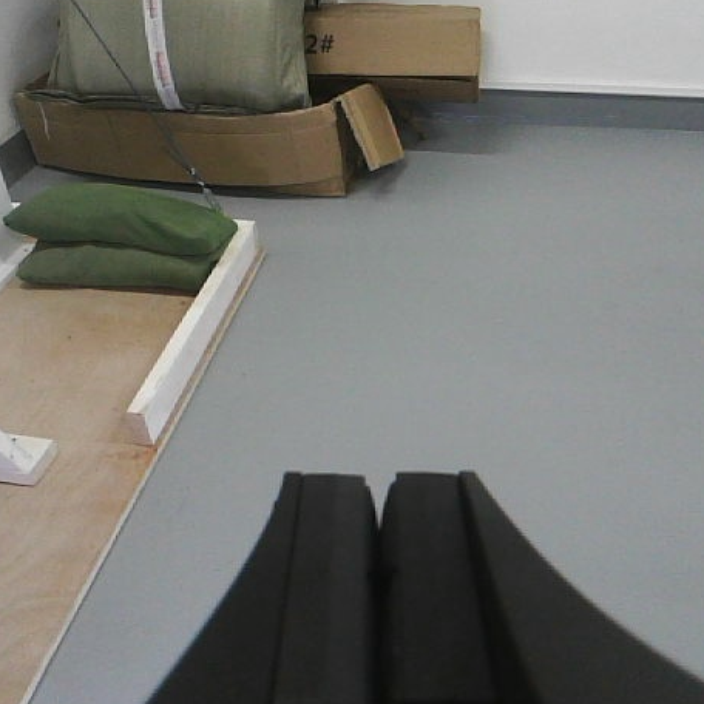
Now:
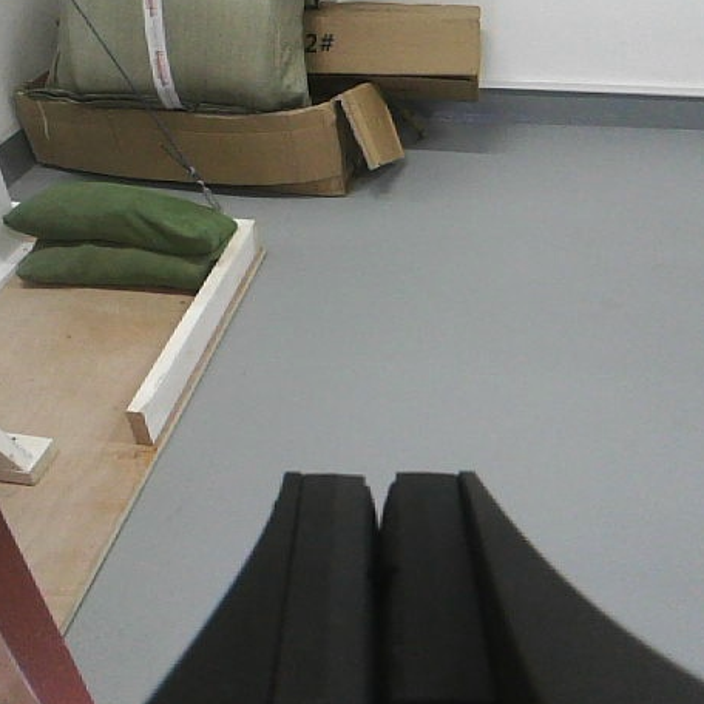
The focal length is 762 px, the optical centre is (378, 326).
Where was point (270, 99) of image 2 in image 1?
[271, 100]
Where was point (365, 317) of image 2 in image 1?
[365, 318]
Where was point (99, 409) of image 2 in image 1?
[99, 411]
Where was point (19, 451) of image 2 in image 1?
[19, 452]
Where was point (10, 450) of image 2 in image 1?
[10, 450]
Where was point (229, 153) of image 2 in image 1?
[229, 154]
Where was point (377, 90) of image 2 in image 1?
[377, 91]
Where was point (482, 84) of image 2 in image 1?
[482, 84]
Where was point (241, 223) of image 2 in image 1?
[242, 224]
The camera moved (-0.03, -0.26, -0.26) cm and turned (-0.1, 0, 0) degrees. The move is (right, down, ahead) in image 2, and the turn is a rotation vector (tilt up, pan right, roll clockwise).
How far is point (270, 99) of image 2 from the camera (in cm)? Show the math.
Match in image 1: (271, 100)
Lens distortion: small
Without the rotation = (271, 100) rotated by (0.1, 0, 0) degrees = (271, 99)
Disparity in x = 271 - 270 = 1 px, too small to triangulate
Depth ~ 190.1 cm
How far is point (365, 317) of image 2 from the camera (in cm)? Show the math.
Match in image 1: (365, 318)
Lens distortion: small
Without the rotation = (365, 318) rotated by (0.1, 0, 0) degrees = (365, 317)
Disparity in x = 365 - 365 = 0 px, too small to triangulate
Depth ~ 165.4 cm
